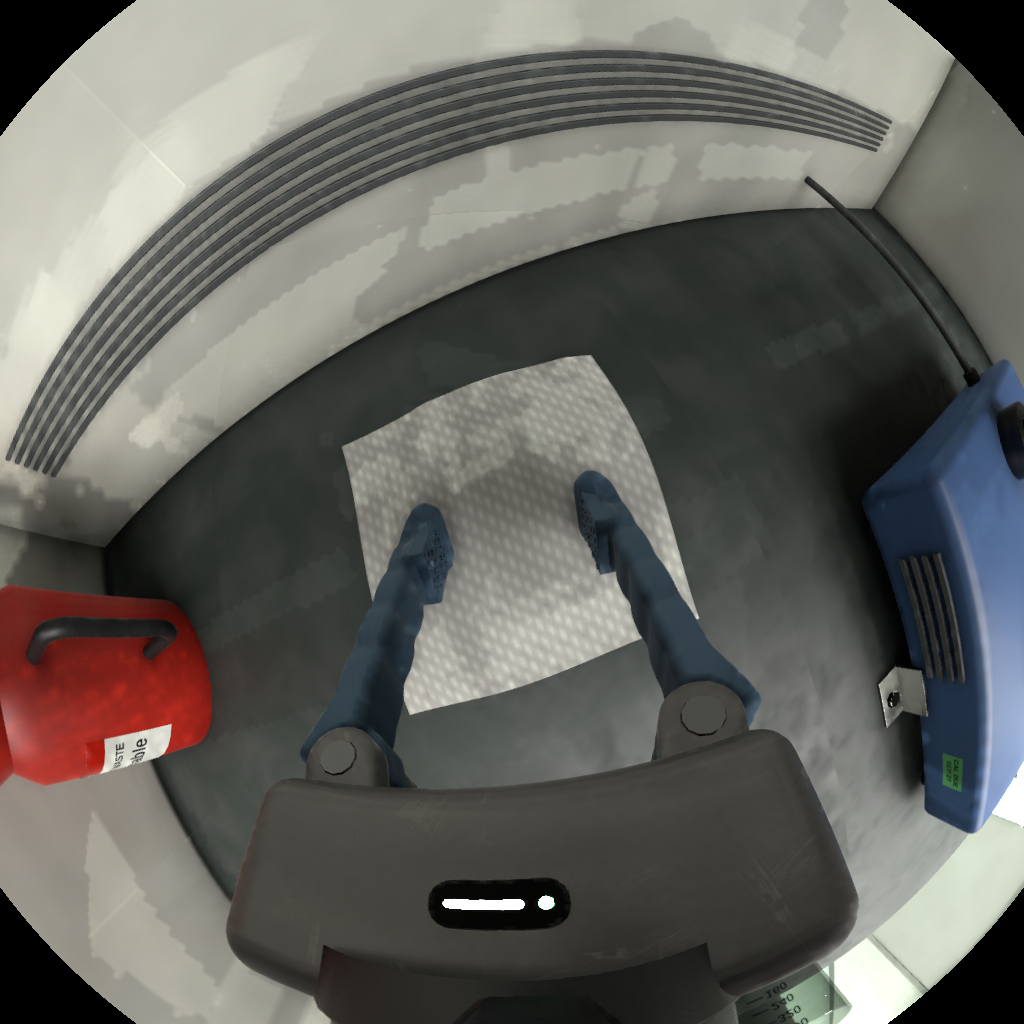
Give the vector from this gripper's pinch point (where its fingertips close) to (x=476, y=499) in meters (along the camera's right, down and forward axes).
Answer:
(-0.018, -0.010, 0.020)

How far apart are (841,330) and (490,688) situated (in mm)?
354

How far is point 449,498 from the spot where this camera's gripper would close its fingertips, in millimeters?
41

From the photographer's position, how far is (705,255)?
0.22 metres

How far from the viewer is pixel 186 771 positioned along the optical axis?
17.9 centimetres

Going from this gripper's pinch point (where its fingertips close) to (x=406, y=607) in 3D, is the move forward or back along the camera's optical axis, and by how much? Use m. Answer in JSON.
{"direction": "back", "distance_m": 0.050}

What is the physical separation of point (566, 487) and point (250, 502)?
0.20 m

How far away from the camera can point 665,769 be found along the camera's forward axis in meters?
0.05

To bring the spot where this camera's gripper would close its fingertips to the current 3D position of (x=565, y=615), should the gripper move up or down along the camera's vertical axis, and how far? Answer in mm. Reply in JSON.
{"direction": "down", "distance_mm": 47}

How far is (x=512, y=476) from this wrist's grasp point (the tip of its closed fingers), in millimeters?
30

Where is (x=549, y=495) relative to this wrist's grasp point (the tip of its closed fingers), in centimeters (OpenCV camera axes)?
(1.9, -1.2, 1.7)

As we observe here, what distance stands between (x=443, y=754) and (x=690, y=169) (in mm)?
406

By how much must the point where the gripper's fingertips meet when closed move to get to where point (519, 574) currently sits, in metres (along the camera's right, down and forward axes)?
(0.004, 0.027, 0.010)

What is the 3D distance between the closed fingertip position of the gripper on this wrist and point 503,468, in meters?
0.04

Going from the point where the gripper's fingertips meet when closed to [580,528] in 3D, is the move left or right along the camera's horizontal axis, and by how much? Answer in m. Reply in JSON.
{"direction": "right", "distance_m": 0.032}

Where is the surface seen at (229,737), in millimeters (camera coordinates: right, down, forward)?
(-198, 158, 183)

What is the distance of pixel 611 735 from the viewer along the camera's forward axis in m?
0.17

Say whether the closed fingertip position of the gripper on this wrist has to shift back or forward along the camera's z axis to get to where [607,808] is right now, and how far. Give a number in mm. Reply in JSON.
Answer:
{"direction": "back", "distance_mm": 135}

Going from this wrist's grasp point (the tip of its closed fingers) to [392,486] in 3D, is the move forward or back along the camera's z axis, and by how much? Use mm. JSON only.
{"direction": "forward", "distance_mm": 27}

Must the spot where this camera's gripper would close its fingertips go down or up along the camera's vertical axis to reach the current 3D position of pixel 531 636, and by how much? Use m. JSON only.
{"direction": "down", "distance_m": 0.057}
